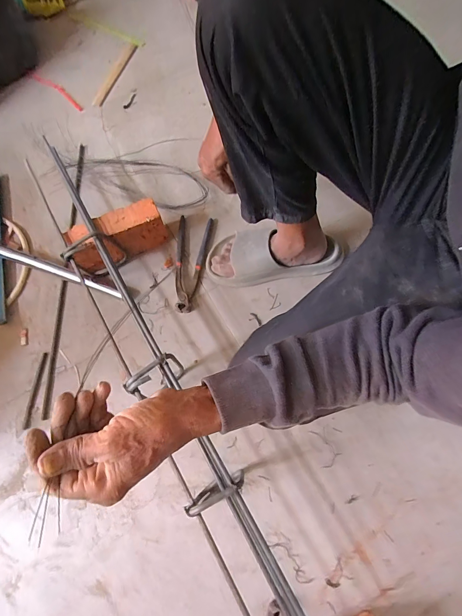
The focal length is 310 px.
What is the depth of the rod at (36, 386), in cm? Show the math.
Edges: (44, 352), (24, 430)
Physical size ~ 15.4 cm
Apparent size = sqrt((44 - 24)**2 + (430 - 352)**2) = 81 px
Distance = focal length * physical size / apparent size = 310 * 15.4 / 81 = 58.9 cm
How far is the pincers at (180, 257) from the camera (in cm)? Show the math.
Edges: (212, 218), (182, 313)
Physical size ~ 21.4 cm
Apparent size = sqrt((212 - 182)**2 + (313 - 218)**2) = 100 px
Distance = focal length * physical size / apparent size = 310 * 21.4 / 100 = 66.3 cm
